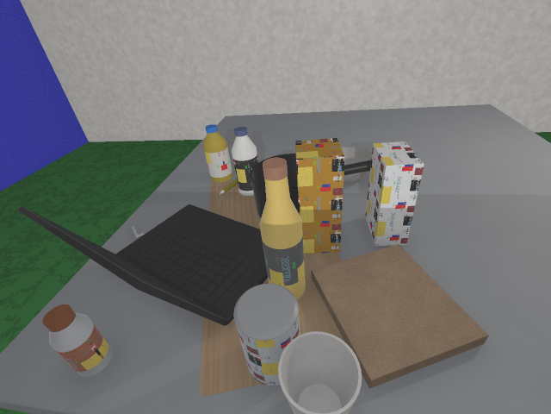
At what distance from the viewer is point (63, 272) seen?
191.2cm

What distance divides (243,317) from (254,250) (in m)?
0.235

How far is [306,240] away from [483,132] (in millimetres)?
789

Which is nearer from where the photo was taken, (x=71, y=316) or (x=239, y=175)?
(x=71, y=316)

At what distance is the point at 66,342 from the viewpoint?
0.350m

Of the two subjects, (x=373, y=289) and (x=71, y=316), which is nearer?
(x=71, y=316)

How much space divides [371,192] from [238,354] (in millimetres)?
365

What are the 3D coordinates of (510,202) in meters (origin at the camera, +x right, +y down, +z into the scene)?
(0.505, -0.010, 0.615)

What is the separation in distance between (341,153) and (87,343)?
43.3 cm

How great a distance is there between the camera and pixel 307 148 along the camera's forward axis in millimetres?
462

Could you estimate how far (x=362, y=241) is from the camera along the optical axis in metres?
0.560

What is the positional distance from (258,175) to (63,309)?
1.444 feet

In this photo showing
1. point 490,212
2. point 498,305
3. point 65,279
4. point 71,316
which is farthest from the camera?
point 65,279

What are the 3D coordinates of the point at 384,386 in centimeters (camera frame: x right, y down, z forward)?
(13.2, 21.7, 34.7)

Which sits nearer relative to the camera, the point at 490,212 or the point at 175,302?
the point at 175,302

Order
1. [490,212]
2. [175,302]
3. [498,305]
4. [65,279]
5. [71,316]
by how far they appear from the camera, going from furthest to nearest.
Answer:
[65,279], [490,212], [498,305], [71,316], [175,302]

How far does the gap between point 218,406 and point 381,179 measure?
0.398 metres

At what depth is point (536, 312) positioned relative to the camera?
406 millimetres

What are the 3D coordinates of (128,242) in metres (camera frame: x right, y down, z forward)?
(-0.319, 0.078, 0.623)

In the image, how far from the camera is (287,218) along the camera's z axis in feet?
1.236

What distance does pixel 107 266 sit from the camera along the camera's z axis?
0.307 m

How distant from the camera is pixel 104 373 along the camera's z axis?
391mm

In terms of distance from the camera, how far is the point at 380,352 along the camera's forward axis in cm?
35.9
